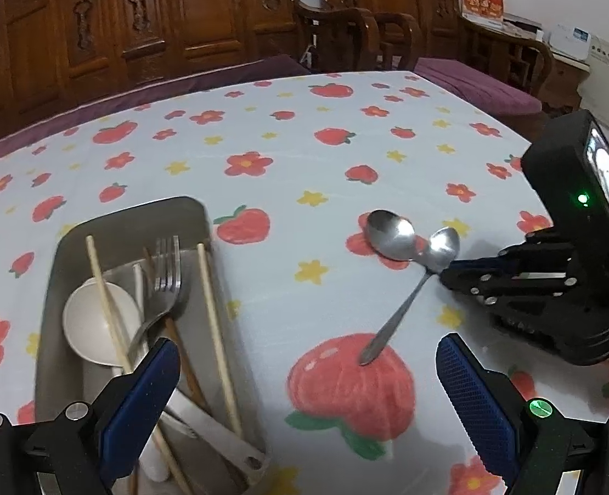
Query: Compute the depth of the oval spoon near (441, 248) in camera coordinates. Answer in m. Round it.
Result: 0.26 m
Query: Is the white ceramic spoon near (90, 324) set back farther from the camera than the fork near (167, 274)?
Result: no
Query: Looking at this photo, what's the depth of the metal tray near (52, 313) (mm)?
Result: 173 mm
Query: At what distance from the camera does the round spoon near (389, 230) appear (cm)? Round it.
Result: 27 cm
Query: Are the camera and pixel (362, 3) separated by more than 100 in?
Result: no
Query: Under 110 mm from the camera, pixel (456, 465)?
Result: no
